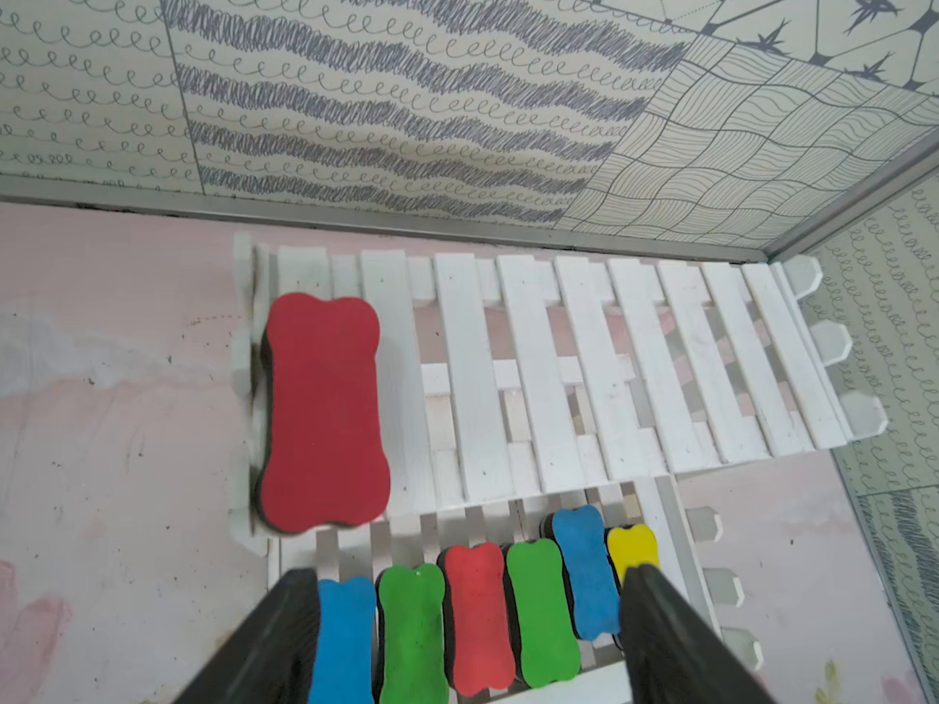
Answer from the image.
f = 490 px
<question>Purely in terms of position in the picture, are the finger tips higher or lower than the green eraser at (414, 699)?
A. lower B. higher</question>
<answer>B</answer>
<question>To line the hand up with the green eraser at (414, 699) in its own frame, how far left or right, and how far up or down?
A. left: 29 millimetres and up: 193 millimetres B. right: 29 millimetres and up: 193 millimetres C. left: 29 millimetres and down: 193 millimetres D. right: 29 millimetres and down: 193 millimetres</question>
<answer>C</answer>
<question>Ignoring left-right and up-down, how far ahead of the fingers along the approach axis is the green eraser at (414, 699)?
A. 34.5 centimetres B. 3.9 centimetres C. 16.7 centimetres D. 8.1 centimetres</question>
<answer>D</answer>
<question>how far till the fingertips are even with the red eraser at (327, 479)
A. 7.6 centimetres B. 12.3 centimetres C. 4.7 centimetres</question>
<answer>C</answer>
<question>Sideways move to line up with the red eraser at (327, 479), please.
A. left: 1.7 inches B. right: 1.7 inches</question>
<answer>A</answer>
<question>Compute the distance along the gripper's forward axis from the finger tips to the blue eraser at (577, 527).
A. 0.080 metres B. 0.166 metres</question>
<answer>B</answer>
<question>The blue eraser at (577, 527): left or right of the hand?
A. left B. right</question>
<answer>B</answer>
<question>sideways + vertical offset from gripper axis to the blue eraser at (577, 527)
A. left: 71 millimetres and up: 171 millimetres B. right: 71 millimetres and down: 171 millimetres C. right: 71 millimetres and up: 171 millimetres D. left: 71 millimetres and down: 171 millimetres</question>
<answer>B</answer>
